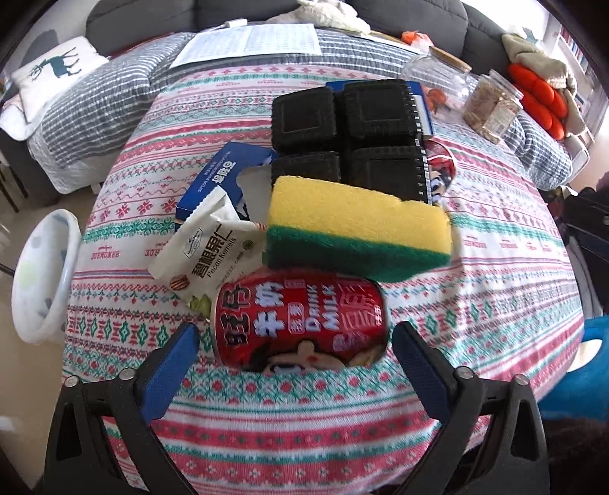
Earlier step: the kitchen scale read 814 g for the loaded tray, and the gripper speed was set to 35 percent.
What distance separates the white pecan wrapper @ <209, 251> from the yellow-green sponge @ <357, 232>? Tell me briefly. Estimated: 9.9 centimetres.
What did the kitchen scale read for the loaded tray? 814 g
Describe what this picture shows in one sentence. An open gripper faces a pile of household items, including a sponge, a red drink can, a snack wrapper and black plastic pieces, on a patterned tablecloth with a grey sofa behind.
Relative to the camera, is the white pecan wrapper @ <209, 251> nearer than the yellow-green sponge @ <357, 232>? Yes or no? no
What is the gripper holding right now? The gripper is not holding anything; its jaws are open.
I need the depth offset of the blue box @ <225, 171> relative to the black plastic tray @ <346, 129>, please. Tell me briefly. By about 5.1 centimetres.
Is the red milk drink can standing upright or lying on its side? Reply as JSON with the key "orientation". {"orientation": "lying on its side"}
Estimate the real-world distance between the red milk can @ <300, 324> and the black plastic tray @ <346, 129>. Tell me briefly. approx 12.2 centimetres
